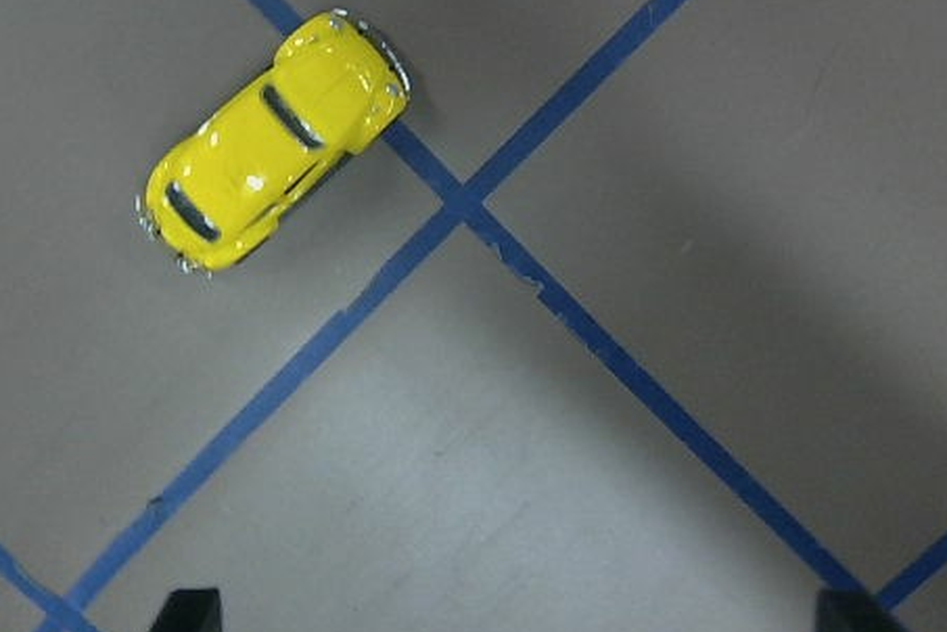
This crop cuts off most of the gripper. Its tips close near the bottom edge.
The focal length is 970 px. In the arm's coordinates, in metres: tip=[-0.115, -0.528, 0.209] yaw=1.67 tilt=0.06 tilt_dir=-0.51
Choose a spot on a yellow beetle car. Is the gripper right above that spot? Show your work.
Yellow beetle car: at (335, 86)
Going straight down, the gripper lands at: (489, 327)
Offset right in the image ≈ -0.053 m
Offset up in the image ≈ 0.090 m
Image right, in the arm's axes = (cos(yaw), sin(yaw)) = (cos(1.67), sin(1.67)) = (-0.099, 0.995)
Image up, in the arm's axes = (-sin(yaw), cos(yaw)) = (-0.995, -0.099)
Move = offset right × image right + offset up × image up = -0.053 × (-0.099, 0.995) + 0.090 × (-0.995, -0.099) = (-0.084, -0.062) m
Target = tip + move = (-0.115, -0.528) + (-0.084, -0.062) = (-0.199, -0.590) m
Distance to move = √((-0.084)² + (-0.062)²) = 0.104 m
Lined up (within 0.02 m)? 0.104 ≥ 0.02, so no
